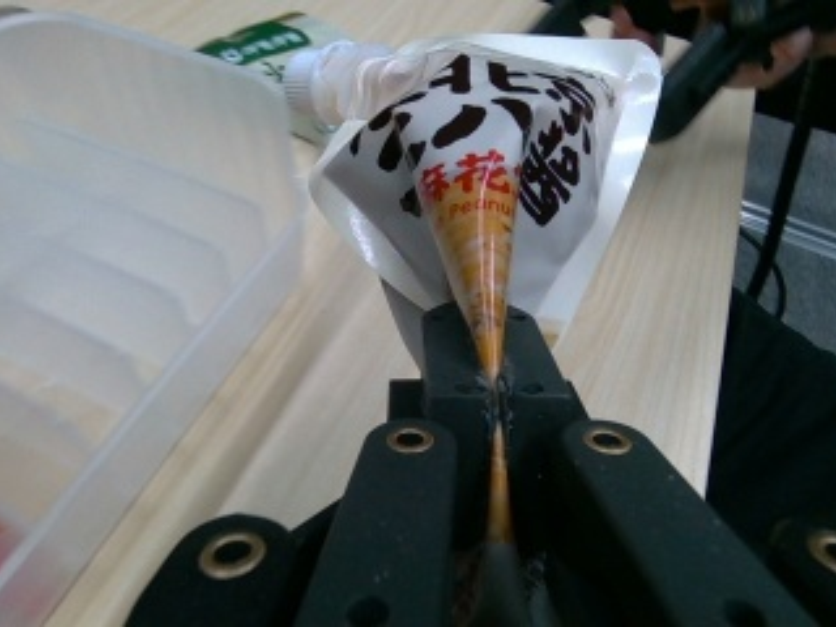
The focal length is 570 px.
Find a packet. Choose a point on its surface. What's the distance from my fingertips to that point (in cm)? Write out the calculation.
Where the fingertips would meet: at (471, 351), depth ≈ 11.4 cm
Packet: at (495, 124), depth ≈ 10.8 cm
Ahead = object depth − fingertip depth = 10.8 − 11.4 = -0.6 cm
Right of the fingertips ≈ 0.4 cm
Down from the fingertips ≈ -4.4 cm
Straight-line distance = √(ahead² + right² + down²) = √((-0.6)² + 0.4² + (-4.4)²) = 4.5 cm
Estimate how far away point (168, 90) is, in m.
0.242
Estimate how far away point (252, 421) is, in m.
0.234
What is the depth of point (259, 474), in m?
0.221
